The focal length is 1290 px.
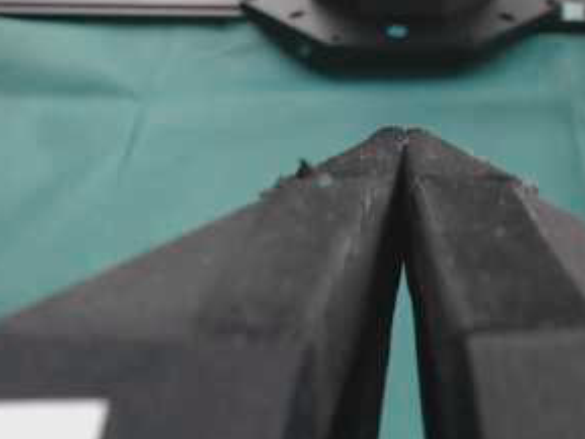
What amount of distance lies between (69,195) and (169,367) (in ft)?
1.850

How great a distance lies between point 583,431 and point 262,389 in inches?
0.55

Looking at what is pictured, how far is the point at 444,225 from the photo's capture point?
0.085 meters

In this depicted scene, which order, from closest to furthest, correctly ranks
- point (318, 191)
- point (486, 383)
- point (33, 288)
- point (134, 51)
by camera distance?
point (486, 383) < point (318, 191) < point (33, 288) < point (134, 51)

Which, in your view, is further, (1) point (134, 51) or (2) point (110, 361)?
(1) point (134, 51)

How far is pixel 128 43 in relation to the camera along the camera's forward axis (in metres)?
0.728

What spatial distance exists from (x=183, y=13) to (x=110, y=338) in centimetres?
70.3

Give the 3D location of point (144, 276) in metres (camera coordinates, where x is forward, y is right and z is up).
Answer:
(0.072, -0.008, -0.003)

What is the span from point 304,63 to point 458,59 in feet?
0.279

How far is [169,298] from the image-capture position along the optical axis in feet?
0.225

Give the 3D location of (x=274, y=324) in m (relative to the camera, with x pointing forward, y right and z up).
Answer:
(0.066, -0.001, -0.005)

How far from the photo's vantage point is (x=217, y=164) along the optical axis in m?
0.633

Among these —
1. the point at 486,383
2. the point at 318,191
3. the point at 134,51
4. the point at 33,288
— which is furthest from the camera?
the point at 134,51

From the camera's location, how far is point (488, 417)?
2.17 inches

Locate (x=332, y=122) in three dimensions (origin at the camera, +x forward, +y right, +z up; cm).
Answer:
(66.2, 2.1, 5.0)

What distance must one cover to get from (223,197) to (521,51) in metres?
0.208

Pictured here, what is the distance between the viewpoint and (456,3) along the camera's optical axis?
2.325 ft

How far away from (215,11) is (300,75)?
0.278ft

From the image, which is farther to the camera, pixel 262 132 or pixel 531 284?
pixel 262 132

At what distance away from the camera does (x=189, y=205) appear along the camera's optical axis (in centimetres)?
60.7

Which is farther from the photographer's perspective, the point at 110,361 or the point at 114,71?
the point at 114,71

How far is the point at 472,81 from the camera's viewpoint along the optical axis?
27.12 inches

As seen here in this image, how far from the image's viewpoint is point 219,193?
0.614 m
